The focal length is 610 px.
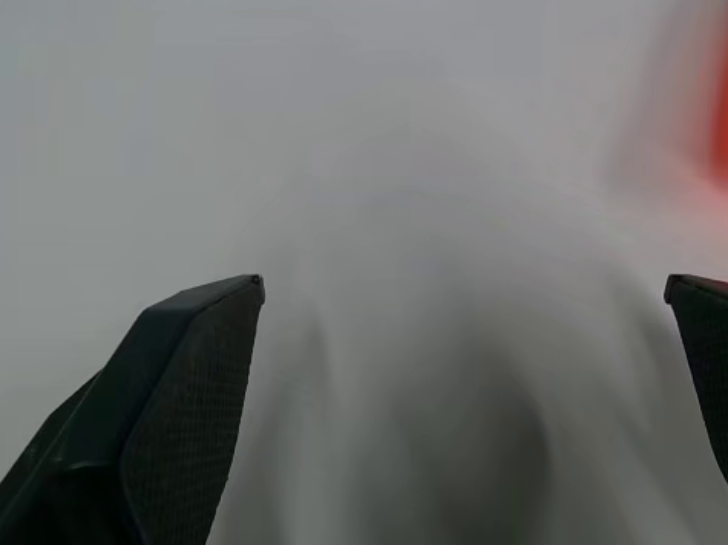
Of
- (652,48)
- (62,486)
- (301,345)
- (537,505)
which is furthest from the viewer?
(652,48)

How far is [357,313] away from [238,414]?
0.136 ft

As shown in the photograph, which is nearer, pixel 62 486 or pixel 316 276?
pixel 62 486

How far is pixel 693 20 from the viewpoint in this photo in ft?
0.63

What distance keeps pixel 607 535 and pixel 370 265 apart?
71mm

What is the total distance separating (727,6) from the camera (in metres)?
0.20

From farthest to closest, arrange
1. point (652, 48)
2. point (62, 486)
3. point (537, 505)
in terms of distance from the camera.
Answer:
point (652, 48)
point (537, 505)
point (62, 486)

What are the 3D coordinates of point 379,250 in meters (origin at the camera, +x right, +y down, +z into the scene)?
(0.004, -0.005, 0.139)

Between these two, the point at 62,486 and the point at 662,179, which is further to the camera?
the point at 662,179

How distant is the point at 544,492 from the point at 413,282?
0.05 meters

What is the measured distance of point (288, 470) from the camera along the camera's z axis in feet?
0.35

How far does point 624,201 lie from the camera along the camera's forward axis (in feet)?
0.47

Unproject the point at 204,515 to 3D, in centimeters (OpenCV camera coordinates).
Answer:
(-2.0, 3.0, 7.7)

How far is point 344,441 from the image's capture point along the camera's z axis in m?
0.11

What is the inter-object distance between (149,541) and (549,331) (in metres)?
0.08

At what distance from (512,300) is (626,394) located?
0.03 m

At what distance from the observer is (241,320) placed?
0.311 ft

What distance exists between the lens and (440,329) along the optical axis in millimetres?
123

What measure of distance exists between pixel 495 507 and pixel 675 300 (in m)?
0.04

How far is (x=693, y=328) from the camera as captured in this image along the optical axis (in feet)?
0.29

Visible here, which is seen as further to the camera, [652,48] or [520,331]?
[652,48]

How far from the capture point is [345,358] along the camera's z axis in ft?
0.40

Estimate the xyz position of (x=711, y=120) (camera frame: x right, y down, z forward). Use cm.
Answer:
(9.7, -4.3, 15.9)
